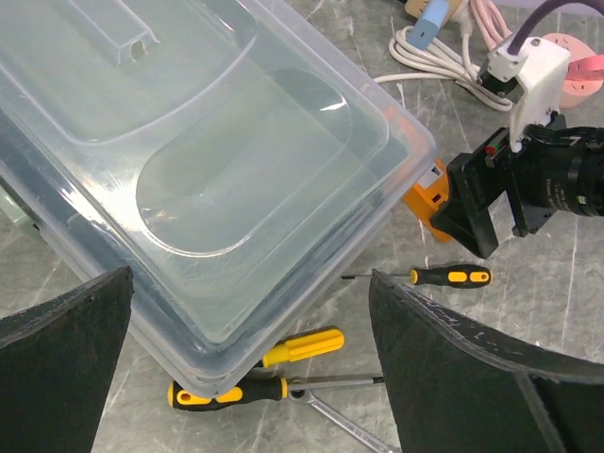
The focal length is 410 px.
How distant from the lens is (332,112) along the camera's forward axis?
230 millimetres

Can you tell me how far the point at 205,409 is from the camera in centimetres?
33.9

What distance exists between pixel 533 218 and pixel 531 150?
67 millimetres

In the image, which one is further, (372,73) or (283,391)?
(372,73)

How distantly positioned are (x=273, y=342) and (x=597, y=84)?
1.838ft

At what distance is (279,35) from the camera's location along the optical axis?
0.792 ft

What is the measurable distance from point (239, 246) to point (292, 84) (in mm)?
101

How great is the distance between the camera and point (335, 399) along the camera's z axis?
0.39 m

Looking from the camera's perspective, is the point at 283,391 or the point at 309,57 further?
the point at 283,391

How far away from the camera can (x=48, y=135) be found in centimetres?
19.1

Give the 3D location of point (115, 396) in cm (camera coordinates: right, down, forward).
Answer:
(-16.4, 15.0, 34.3)

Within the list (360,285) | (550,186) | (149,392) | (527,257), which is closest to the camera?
(550,186)

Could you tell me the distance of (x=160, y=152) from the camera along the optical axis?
0.656 feet

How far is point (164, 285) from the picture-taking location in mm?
183

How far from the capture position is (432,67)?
21.36 inches

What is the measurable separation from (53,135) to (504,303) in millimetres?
455

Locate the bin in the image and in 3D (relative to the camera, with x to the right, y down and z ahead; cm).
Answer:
(178, 141), at (-6.3, -4.4, 20.4)

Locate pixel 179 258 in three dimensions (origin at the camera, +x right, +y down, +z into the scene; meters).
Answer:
(-0.057, 0.015, 0.185)
